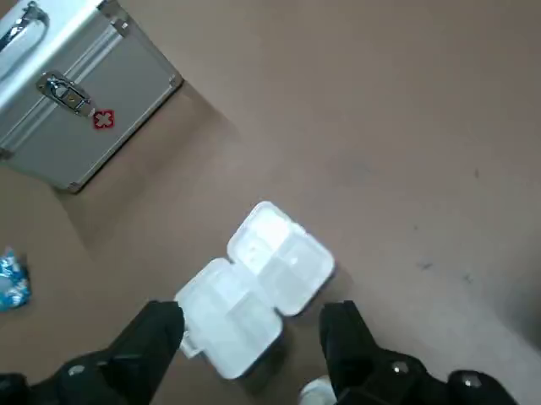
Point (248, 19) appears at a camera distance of 50 cm.
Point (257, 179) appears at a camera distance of 40 cm.
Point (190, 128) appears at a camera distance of 47 cm.
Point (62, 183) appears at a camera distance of 47 cm.
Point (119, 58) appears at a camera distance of 42 cm.
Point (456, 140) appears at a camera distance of 33 cm.
